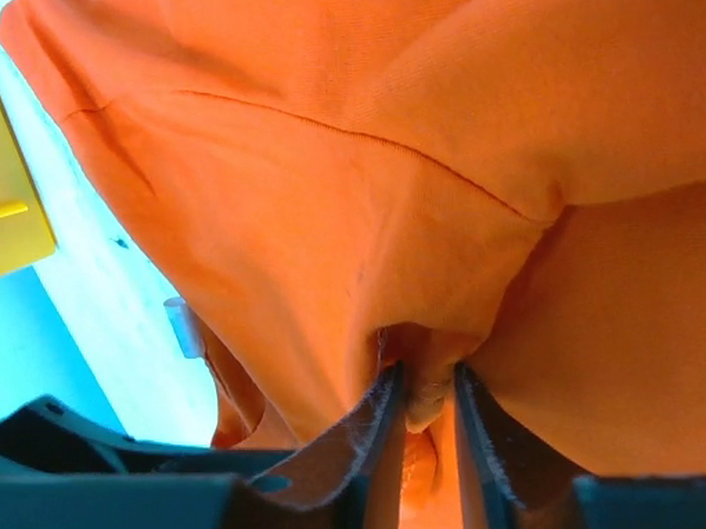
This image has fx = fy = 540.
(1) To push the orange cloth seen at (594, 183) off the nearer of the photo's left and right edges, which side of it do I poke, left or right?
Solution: left
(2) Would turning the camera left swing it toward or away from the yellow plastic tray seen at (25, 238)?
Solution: toward
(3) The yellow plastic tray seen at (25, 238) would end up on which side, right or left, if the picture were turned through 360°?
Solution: left
